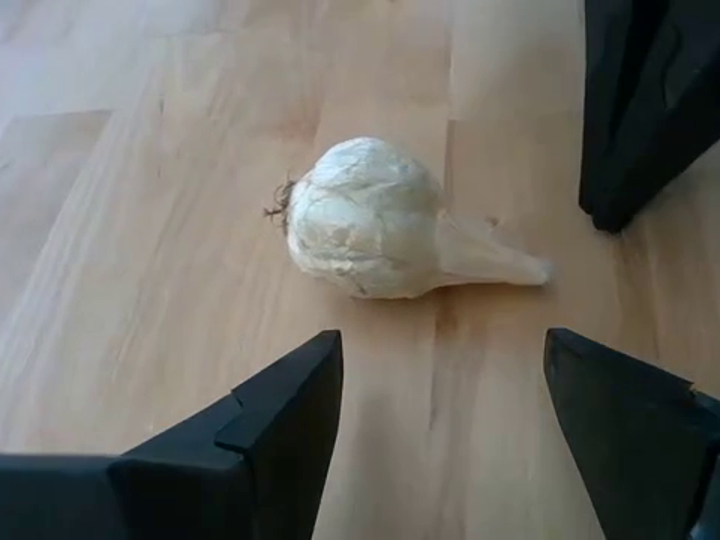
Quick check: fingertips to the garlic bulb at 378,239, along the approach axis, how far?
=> That'd be 0.013 m.
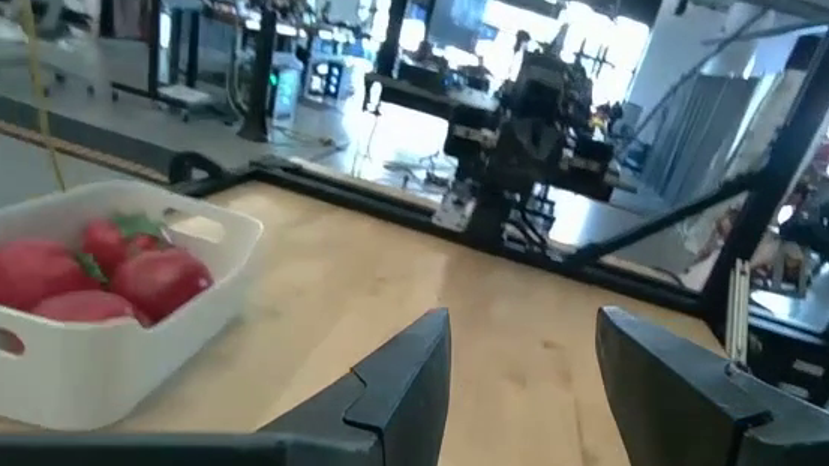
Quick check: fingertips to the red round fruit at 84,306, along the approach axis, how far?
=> That'd be 0.157 m.
